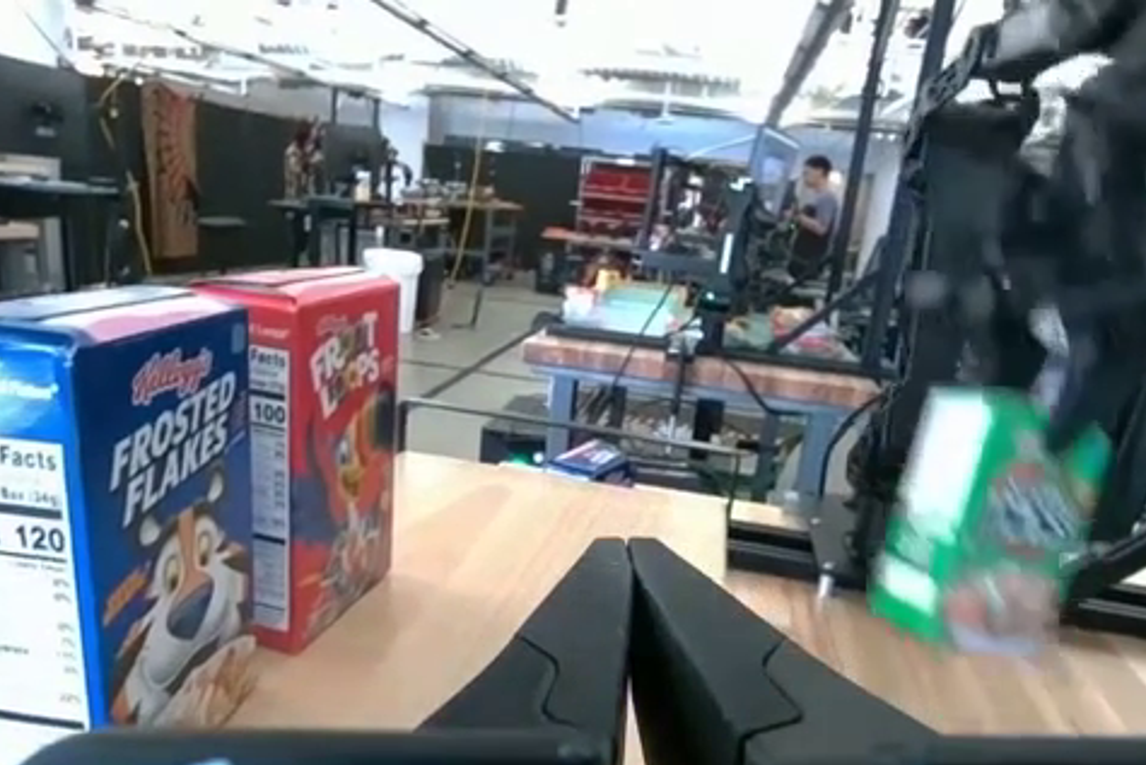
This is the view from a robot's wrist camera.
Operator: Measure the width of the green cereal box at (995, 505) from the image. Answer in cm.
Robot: 9.3 cm.
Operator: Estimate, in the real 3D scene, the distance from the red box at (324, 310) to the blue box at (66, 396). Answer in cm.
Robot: 10.4 cm.
